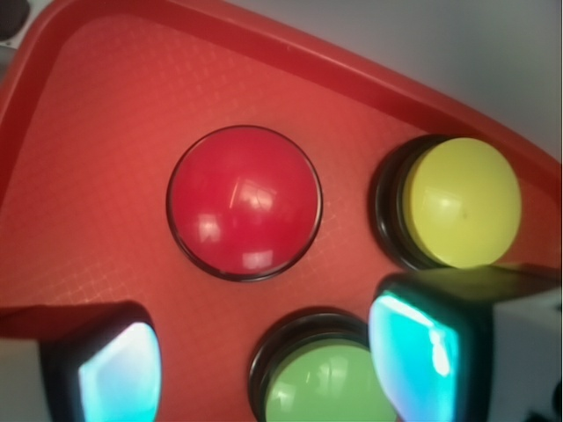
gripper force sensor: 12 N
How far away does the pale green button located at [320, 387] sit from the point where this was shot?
about 14 cm
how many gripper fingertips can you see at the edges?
there are two gripper fingertips.
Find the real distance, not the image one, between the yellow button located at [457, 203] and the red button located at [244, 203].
about 11 cm
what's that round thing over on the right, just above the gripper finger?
it's a yellow push button with a black base.
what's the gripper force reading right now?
12 N
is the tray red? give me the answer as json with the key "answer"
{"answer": "yes"}
